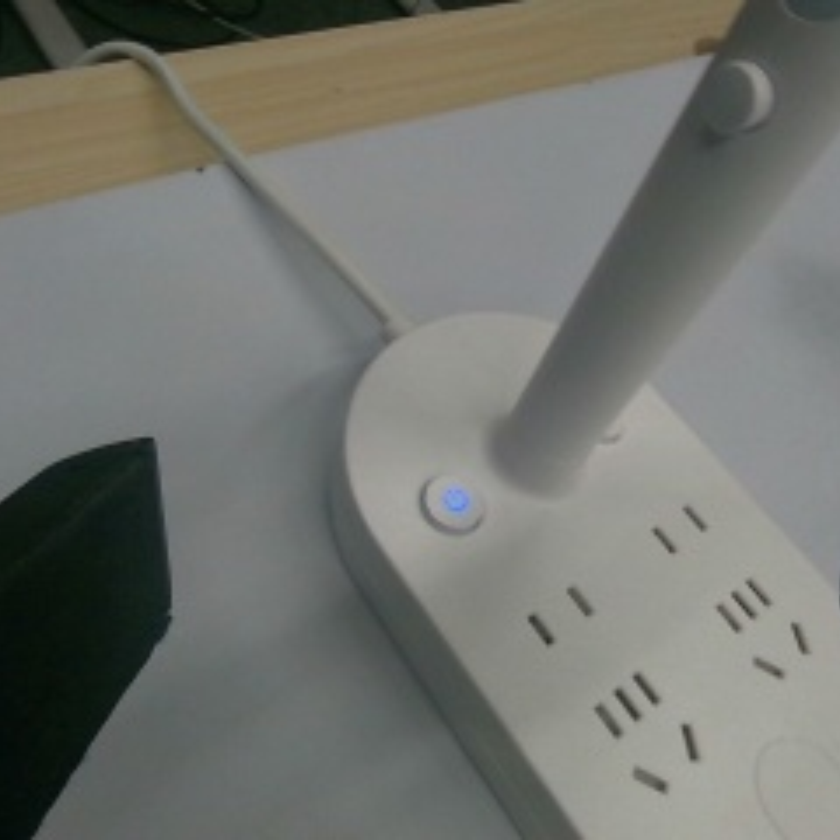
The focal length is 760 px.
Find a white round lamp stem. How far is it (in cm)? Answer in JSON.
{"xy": [645, 264], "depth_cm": 13.3}
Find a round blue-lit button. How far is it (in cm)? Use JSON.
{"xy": [453, 502], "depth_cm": 18.4}
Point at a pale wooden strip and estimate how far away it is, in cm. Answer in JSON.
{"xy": [47, 145], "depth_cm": 28.8}
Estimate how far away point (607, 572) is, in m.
0.18
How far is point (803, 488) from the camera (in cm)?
25.6
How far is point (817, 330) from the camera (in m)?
0.30
